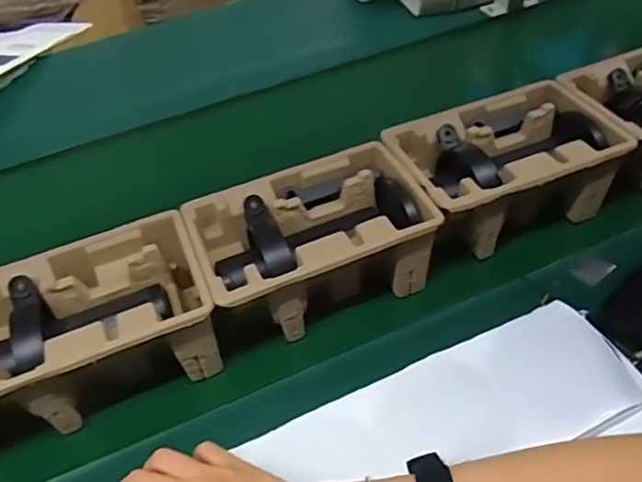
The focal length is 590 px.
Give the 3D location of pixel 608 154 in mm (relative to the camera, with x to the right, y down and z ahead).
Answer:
(288, -87, 594)

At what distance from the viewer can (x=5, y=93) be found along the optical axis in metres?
1.016

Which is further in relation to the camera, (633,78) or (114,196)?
(114,196)

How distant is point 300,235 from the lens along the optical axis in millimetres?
555

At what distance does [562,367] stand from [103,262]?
1.403ft

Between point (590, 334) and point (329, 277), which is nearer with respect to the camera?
point (590, 334)

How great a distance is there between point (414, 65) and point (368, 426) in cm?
85.0

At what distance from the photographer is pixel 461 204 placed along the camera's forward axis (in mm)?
567

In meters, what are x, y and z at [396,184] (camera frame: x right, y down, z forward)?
(0.075, -0.056, 0.588)

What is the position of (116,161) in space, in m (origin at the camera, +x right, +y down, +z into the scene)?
(-0.381, -0.148, 1.103)

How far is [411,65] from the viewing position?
44.74 inches

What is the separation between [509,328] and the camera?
18.87 inches

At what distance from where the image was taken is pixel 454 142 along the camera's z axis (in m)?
0.644

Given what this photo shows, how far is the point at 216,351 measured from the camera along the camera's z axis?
557 millimetres

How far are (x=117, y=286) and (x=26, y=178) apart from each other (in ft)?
1.988

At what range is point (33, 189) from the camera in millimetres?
1067

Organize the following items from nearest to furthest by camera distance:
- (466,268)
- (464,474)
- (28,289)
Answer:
(464,474) < (28,289) < (466,268)

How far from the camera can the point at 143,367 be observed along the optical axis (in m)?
0.561

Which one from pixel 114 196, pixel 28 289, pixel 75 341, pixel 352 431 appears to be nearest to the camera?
pixel 352 431

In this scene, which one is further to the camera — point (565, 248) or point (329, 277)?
point (565, 248)

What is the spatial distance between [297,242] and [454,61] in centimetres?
72.5

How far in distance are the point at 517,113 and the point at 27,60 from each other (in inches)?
33.28

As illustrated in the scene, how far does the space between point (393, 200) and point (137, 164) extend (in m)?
0.682
